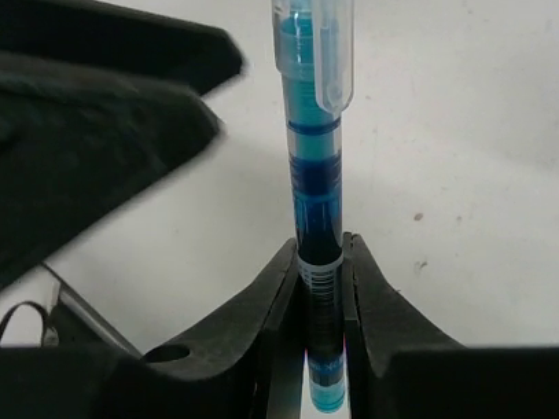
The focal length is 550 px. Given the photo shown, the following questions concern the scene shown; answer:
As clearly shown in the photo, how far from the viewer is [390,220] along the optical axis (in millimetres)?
311

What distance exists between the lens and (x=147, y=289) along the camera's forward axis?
47.1cm

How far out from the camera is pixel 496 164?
0.267 meters

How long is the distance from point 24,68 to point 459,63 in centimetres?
23.0

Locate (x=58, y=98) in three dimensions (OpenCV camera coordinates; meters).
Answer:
(-0.041, -0.021, 0.107)

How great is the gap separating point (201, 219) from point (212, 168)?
4.0 centimetres

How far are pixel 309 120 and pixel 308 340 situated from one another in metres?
0.054

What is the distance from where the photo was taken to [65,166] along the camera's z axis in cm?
11.1

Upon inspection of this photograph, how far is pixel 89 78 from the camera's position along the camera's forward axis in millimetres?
109

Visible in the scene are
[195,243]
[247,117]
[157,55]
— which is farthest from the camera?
[195,243]

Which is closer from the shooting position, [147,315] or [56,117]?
[56,117]

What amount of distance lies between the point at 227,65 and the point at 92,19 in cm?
3.5

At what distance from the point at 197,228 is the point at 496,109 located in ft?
0.808

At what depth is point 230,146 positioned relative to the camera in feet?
1.320

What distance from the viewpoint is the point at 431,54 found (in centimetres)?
29.1

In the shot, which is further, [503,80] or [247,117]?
[247,117]

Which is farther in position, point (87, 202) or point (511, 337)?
point (511, 337)

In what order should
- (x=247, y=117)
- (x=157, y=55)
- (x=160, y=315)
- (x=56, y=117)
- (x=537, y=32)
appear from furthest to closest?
1. (x=160, y=315)
2. (x=247, y=117)
3. (x=537, y=32)
4. (x=157, y=55)
5. (x=56, y=117)

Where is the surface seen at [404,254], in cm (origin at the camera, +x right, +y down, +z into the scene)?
(7.1, 2.6, 30.5)

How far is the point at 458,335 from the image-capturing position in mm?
284

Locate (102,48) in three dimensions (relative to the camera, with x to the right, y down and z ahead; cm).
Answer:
(-4.5, -4.2, 14.4)

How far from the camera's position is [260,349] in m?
0.079

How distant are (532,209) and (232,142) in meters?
0.220
